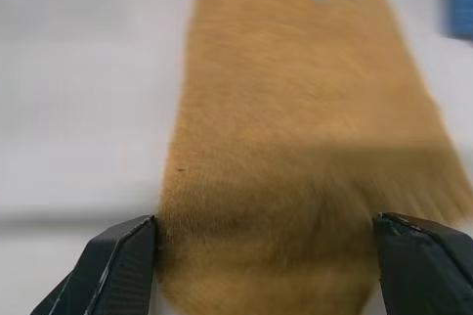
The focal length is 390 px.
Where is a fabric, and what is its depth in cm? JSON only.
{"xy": [309, 132], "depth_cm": 10.7}
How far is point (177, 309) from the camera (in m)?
0.091
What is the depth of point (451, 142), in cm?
11.8
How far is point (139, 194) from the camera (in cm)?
10.0
